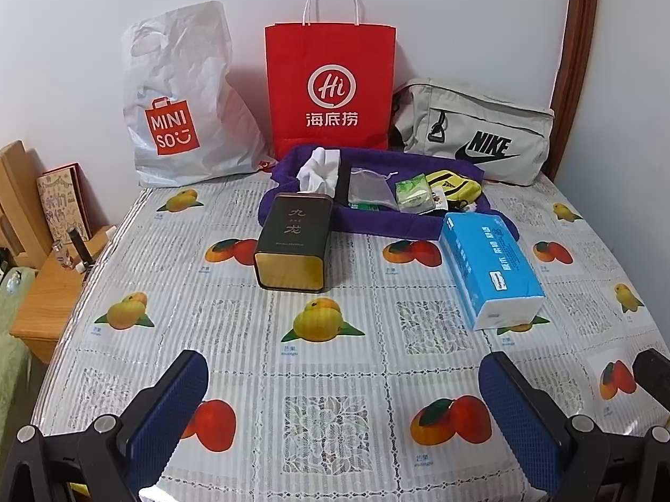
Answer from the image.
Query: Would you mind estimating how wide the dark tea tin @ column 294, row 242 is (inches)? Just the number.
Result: 3.0
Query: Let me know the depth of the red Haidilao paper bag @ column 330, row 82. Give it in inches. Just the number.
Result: 20.4
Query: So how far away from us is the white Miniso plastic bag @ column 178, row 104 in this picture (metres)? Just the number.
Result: 0.421
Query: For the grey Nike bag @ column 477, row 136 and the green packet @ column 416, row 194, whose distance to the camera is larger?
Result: grey Nike bag
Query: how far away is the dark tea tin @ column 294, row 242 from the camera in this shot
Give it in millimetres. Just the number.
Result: 358
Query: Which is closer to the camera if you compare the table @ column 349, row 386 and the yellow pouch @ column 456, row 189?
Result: table
